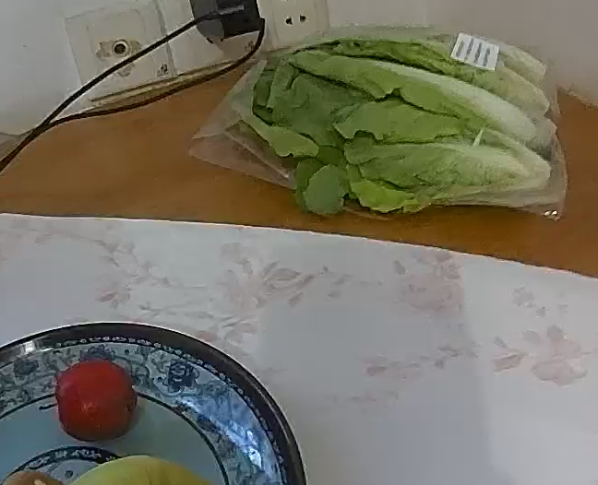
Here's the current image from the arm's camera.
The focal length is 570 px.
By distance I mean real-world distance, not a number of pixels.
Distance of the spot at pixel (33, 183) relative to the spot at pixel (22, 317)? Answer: 16.5 centimeters.
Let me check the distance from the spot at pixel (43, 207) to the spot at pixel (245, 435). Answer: 25.4 centimeters.
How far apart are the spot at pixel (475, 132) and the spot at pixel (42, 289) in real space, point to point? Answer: 26.3 centimeters.
